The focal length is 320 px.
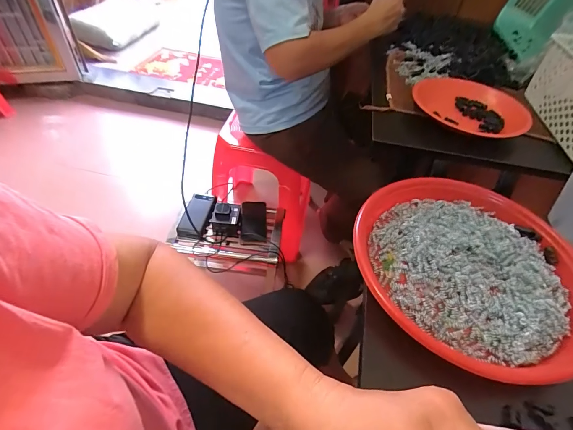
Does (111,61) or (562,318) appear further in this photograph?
(111,61)

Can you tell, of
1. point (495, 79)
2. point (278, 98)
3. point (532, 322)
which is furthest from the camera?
point (278, 98)

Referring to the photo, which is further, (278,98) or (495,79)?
(278,98)

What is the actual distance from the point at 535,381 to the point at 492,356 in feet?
0.114

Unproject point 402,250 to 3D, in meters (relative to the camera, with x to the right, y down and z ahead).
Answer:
(0.128, 0.039, 0.357)

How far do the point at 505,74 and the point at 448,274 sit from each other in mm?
600

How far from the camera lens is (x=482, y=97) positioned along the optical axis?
60.4 cm

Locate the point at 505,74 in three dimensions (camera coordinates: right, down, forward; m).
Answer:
(0.474, -0.305, 0.699)

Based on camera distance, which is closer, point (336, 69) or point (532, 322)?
point (532, 322)

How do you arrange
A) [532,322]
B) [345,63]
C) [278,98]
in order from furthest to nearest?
[345,63] > [278,98] > [532,322]

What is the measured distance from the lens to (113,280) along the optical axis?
0.252 m

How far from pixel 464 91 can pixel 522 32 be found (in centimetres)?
53.2

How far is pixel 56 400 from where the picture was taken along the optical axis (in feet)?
0.579

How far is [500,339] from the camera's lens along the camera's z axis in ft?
0.971

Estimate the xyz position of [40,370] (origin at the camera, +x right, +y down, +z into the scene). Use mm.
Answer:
(-138, 87, 181)

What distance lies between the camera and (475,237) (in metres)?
0.366

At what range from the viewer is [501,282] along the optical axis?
33.6 cm

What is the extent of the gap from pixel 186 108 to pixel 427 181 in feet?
5.561

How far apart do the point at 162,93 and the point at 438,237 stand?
6.066 ft

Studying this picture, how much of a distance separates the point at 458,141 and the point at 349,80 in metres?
0.610

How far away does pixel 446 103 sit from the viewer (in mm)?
594

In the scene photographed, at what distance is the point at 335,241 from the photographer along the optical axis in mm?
1245

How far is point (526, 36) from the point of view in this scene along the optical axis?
91.4cm
